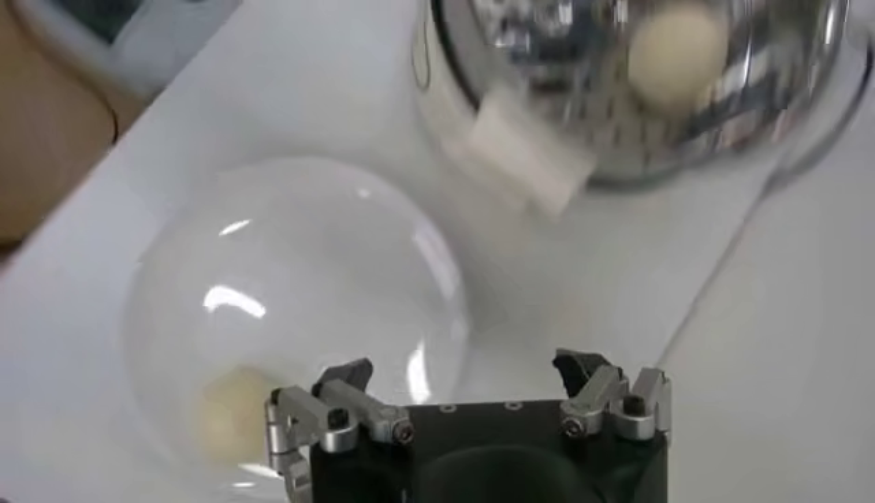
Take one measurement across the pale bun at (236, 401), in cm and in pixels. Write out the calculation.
Physical span ≈ 8.4 cm
Edges: (225, 461), (243, 368)
Apparent span = √((243 − 225)² + (461 − 368)²) = 95 px
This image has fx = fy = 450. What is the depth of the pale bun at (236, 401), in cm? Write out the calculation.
Distance from the camera = focal length × physical span ÷ apparent span = 450 × 8.4 ÷ 95 = 39.8 cm
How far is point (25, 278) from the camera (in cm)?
38.6
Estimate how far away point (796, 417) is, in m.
0.571
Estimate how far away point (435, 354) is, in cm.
47.1
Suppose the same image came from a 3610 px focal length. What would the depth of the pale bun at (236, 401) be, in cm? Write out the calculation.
Distance from the camera = focal length × physical span ÷ apparent span = 3610 × 8.4 ÷ 95 = 319.2 cm
